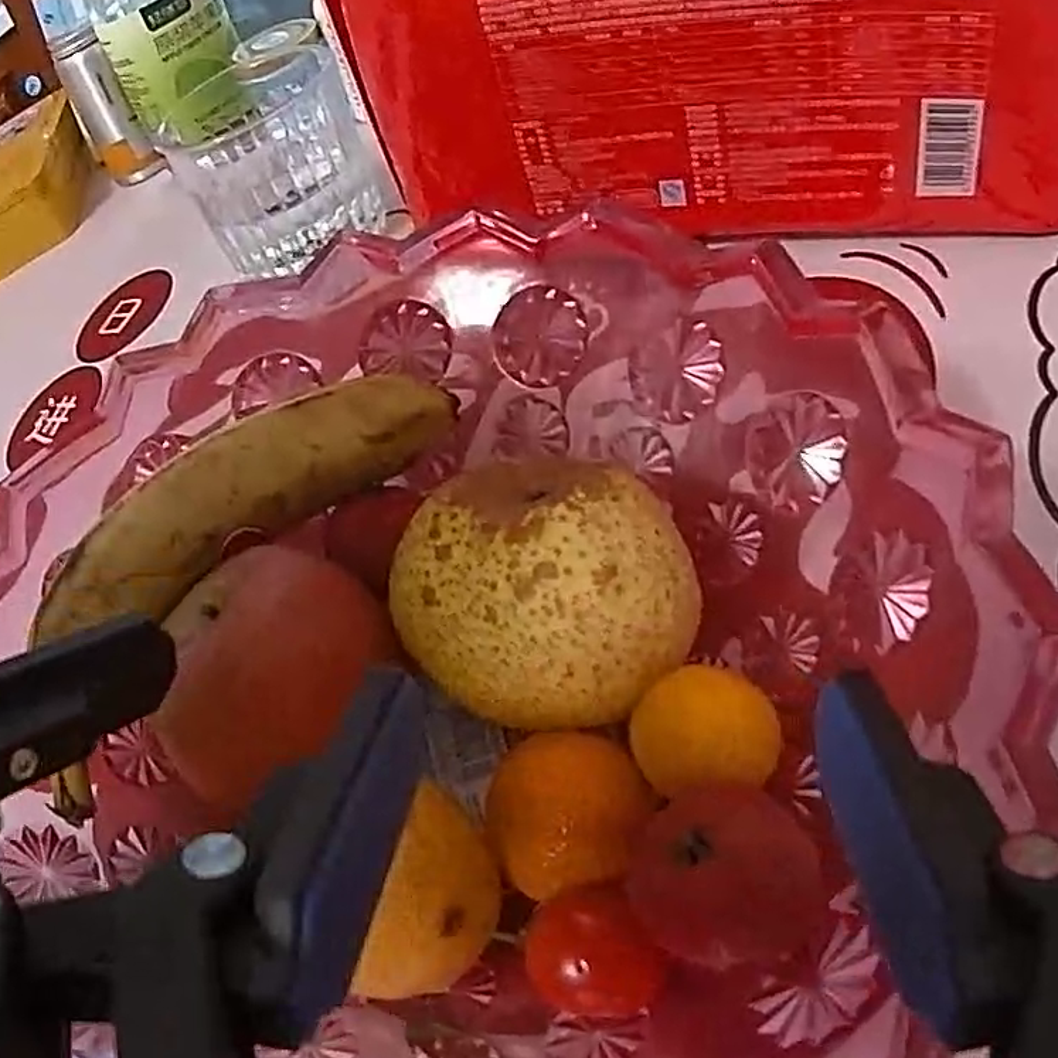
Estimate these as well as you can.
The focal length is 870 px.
If a slot were just wide enough for the red round fruit at column 588, row 952 to pass through, could the rough yellow melon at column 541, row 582 pass through it too? No
Would the claim that the red round fruit at column 588, row 952 is smaller than the rough yellow melon be incorrect for the real objects? No
